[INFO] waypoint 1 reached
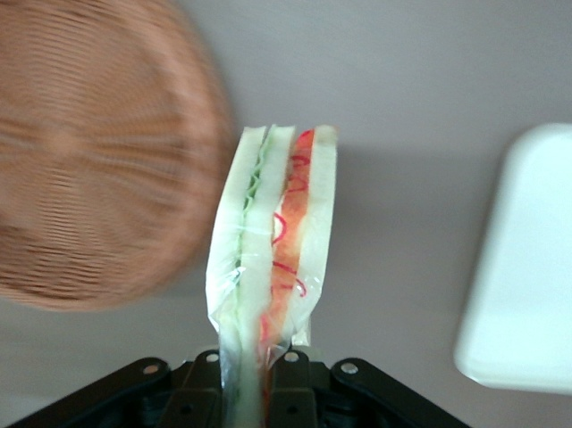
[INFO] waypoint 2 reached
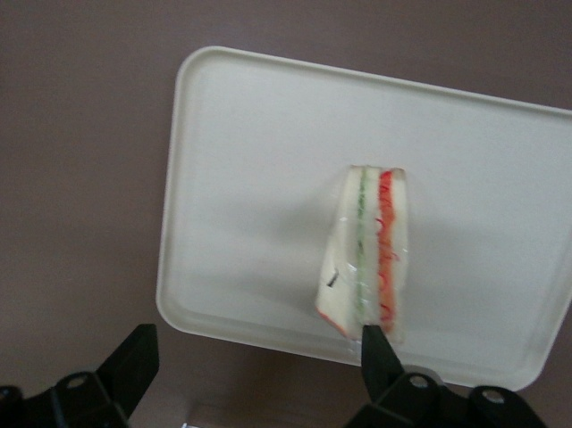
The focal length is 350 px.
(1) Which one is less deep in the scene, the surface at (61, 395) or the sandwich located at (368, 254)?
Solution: The surface at (61, 395).
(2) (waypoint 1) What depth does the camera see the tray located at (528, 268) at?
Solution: Approx. 323 mm.
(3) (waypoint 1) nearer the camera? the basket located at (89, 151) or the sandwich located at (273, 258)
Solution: The sandwich.
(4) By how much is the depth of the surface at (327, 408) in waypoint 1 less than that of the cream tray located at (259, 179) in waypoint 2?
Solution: 203 mm.
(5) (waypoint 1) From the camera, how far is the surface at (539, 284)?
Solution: Approx. 328 mm.
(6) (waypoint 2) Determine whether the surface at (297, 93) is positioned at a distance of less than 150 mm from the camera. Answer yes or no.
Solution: No.
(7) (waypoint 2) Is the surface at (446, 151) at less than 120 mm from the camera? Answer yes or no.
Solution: No.
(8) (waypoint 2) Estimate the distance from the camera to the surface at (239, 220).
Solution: Approx. 321 mm.
